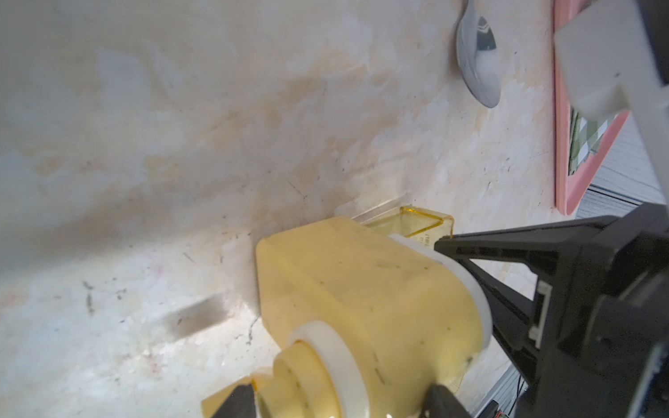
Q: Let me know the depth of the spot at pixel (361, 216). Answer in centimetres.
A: In this image, the depth of the spot at pixel (361, 216) is roughly 17.2 centimetres.
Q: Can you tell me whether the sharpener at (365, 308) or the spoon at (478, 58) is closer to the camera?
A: Measured from the camera, the closer of the sharpener at (365, 308) and the spoon at (478, 58) is the sharpener.
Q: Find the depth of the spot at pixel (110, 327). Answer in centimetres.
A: Along the camera's viewing axis, the spot at pixel (110, 327) is 10.2 centimetres out.
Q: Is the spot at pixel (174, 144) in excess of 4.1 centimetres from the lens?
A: Yes
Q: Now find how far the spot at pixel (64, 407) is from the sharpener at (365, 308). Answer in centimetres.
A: The sharpener at (365, 308) and the spot at pixel (64, 407) sit about 11.1 centimetres from each other.
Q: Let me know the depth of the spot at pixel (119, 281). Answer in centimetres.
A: Along the camera's viewing axis, the spot at pixel (119, 281) is 10.0 centimetres out.
